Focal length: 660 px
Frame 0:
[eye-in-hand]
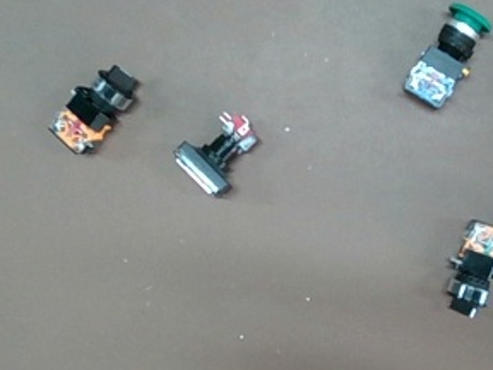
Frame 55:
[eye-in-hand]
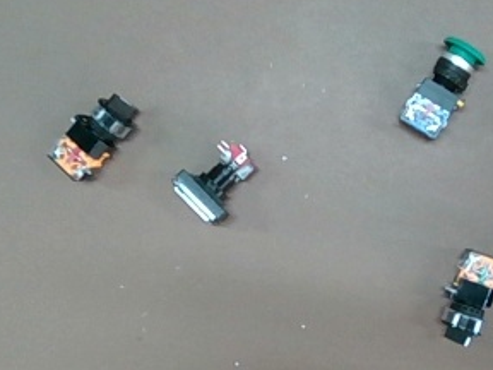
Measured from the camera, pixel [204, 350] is 58 cm away.
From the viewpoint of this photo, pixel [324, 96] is 56 cm away.
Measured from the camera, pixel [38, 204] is 61 cm away.
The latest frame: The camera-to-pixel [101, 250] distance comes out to 60 cm.
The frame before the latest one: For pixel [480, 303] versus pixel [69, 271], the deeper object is pixel [69, 271].
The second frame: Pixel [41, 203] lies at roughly 61 cm from the camera.
